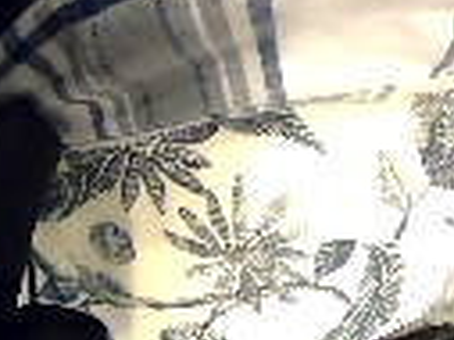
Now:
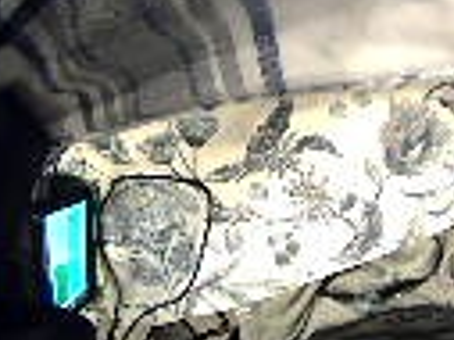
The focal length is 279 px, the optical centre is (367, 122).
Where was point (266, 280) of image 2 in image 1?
out of view
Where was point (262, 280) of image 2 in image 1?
out of view
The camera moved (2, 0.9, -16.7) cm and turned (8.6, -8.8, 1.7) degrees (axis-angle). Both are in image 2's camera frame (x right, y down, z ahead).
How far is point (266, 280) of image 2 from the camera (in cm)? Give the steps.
Match in image 1: out of view, so can't triangulate
Depth by eye ≈ 24.5 cm
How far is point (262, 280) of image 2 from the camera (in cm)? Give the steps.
Match in image 1: out of view, so can't triangulate
Depth by eye ≈ 24.4 cm
